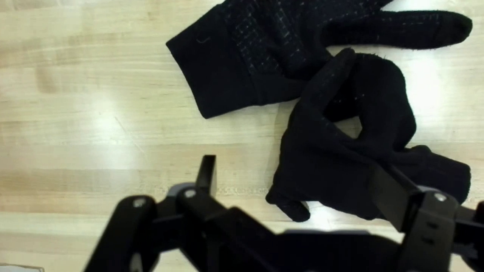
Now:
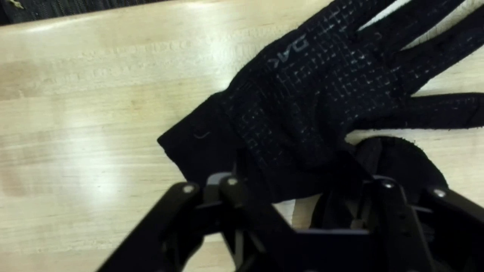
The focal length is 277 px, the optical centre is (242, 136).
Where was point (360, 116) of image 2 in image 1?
[334, 20]
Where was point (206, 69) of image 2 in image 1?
out of view
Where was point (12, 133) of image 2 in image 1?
[48, 36]
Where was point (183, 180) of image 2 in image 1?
[186, 85]
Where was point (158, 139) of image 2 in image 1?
[166, 43]
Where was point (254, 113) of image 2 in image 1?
[248, 22]
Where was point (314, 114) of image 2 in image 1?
[297, 21]
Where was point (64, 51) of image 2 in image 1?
out of view
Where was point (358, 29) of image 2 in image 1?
out of view
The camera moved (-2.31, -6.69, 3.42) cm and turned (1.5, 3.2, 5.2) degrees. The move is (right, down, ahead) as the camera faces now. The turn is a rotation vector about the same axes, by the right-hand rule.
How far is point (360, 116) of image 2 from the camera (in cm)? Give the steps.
Match in image 1: (334, 20)
Lens distortion: small
Corrected for the turn = (334, 20) rotated by (-1.5, -3.2, -5.2) degrees = (306, 23)
Shift in y = 23 − 116 = -93 px
Pixels from centre = 23 − 136 = -113 px
Depth = (focal length × move down − pixels from centre × move ahead) / shift = (277 × (-6.69) − (-113) × 3.42) / (-93) = (-1853.13 − (-386.46)) / (-93) = -1466.67 / (-93) = 15.8 cm
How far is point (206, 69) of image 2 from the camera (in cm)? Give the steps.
Match in image 1: out of view, so can't triangulate
Depth ≈ 19.3 cm
